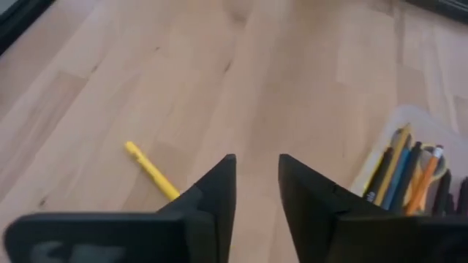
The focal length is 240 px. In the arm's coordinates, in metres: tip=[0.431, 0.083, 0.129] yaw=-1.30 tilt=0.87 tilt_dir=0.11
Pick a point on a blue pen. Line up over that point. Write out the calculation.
Blue pen: at (405, 152)
Spot straight below the gripper: (218, 215)
Error right in the picture ~ 0.215 m
Error up in the picture ~ 0.072 m
Picture right, in the arm's axes = (cos(yaw), sin(yaw)) = (cos(-1.30), sin(-1.30)) = (0.267, -0.964)
Picture up, in the arm's axes = (-sin(yaw), cos(yaw)) = (0.964, 0.267)
Move = error right * picture right + error up * picture up = 0.215 * (0.267, -0.964) + 0.072 * (0.964, 0.267) = (0.127, -0.188) m
Target = tip + move = (0.431, 0.083) + (0.127, -0.188) = (0.558, -0.105) m
Distance to move = sqrt(0.127**2 + (-0.188)**2) = 0.227 m
Already lined up (within 0.02 m)? 0.227 >= 0.02, so no
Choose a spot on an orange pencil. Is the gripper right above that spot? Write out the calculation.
Orange pencil: at (425, 181)
Spot straight below the gripper: (218, 215)
Error right in the picture ~ 0.230 m
Error up in the picture ~ 0.039 m
Picture right, in the arm's axes = (cos(yaw), sin(yaw)) = (cos(-1.30), sin(-1.30)) = (0.267, -0.964)
Picture up, in the arm's axes = (-sin(yaw), cos(yaw)) = (0.964, 0.267)
Move = error right * picture right + error up * picture up = 0.230 * (0.267, -0.964) + 0.039 * (0.964, 0.267) = (0.099, -0.211) m
Target = tip + move = (0.431, 0.083) + (0.099, -0.211) = (0.530, -0.128) m
Distance to move = sqrt(0.099**2 + (-0.211)**2) = 0.233 m
Lined up (within 0.02 m)? 0.233 >= 0.02, so no
